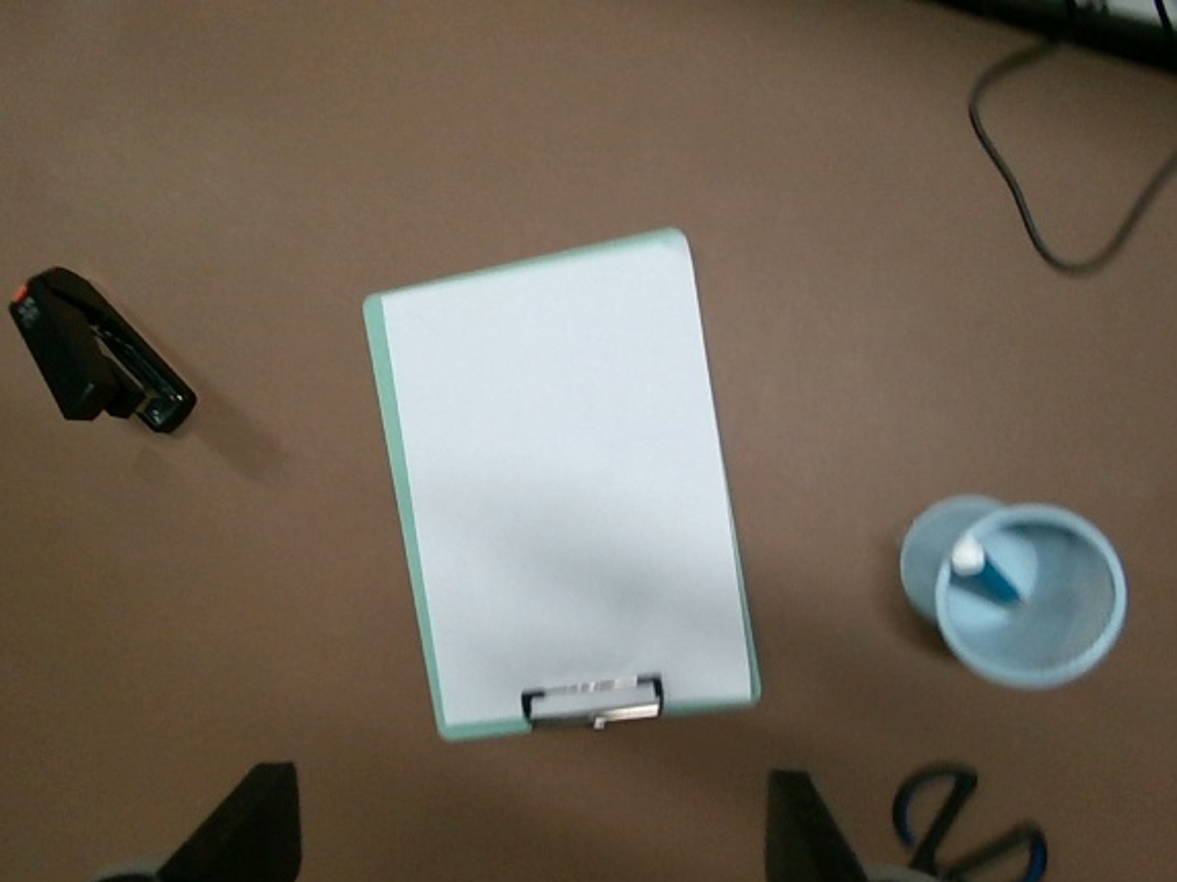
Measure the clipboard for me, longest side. About 12.2 inches
